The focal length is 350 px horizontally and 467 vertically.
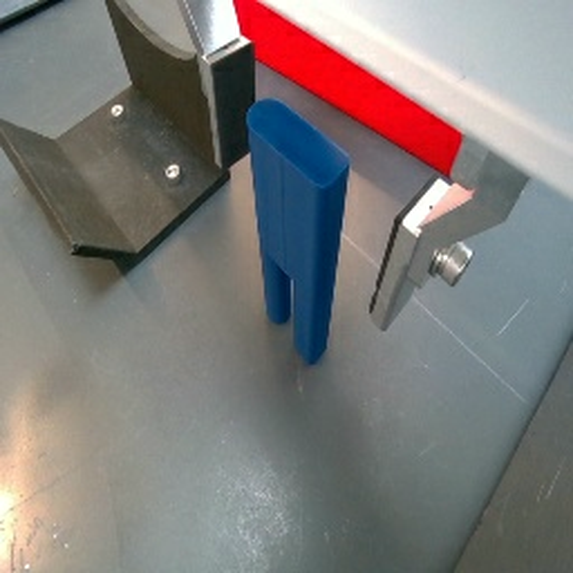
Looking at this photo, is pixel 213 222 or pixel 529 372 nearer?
pixel 529 372

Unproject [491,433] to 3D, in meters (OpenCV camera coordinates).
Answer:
(0.105, 0.054, 0.172)

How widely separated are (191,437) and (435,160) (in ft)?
0.676

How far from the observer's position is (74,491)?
168 millimetres

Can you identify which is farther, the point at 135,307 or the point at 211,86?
the point at 135,307

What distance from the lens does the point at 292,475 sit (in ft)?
0.550

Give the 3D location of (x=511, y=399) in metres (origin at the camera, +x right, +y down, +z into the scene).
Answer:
(0.119, 0.043, 0.178)

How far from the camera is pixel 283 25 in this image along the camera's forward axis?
27.1 centimetres

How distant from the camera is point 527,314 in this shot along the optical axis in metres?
0.197

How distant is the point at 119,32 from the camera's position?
25.6cm

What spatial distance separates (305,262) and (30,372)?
16.7 cm

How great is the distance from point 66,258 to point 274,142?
0.178m

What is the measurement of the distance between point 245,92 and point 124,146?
0.150 m

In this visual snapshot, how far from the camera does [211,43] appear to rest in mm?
136

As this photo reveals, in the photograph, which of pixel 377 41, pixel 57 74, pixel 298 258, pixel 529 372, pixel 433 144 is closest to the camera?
pixel 377 41

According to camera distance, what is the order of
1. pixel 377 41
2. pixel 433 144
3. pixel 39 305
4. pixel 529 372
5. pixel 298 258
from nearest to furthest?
pixel 377 41
pixel 298 258
pixel 529 372
pixel 39 305
pixel 433 144

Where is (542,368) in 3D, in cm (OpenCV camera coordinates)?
(13.9, 3.2, 18.4)

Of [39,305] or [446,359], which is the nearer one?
[446,359]

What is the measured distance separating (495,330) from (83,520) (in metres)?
0.224

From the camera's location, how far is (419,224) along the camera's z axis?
10.0 centimetres

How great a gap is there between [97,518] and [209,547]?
0.055 meters

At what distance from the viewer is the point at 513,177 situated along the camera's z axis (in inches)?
3.16

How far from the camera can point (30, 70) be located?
1.047 feet
